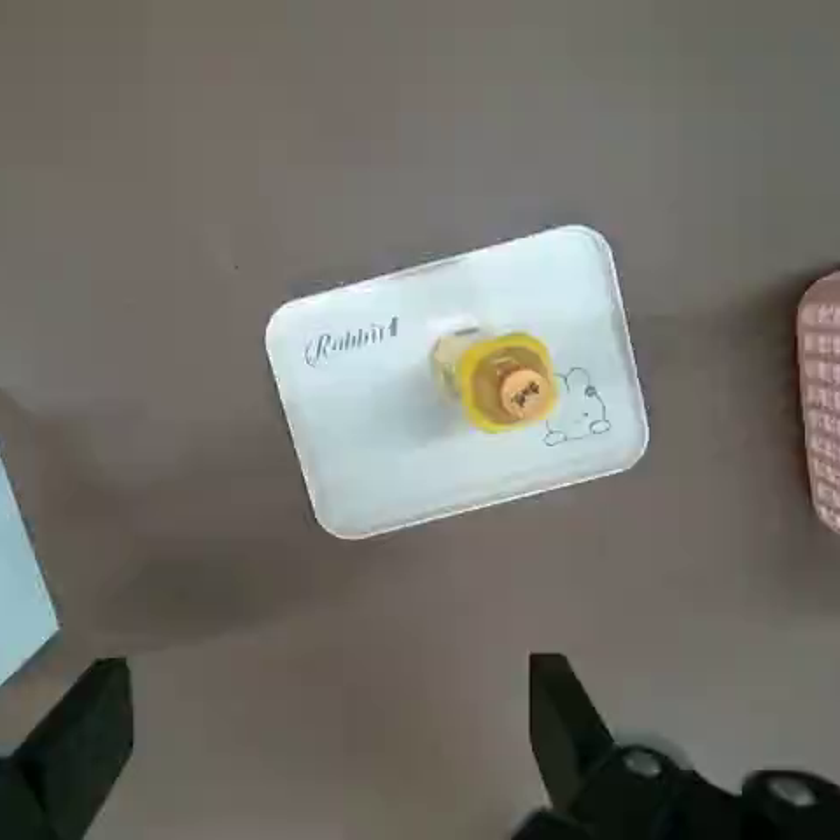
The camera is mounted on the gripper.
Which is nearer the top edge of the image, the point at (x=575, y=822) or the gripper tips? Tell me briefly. The gripper tips are nearer the top of the image than the point at (x=575, y=822).
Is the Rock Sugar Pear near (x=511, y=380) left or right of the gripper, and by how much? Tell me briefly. 3.4 inches right.
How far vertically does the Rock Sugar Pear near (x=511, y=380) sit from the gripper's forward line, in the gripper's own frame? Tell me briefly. 2.0 inches up in the wrist view.
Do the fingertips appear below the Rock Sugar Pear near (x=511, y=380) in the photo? Yes.
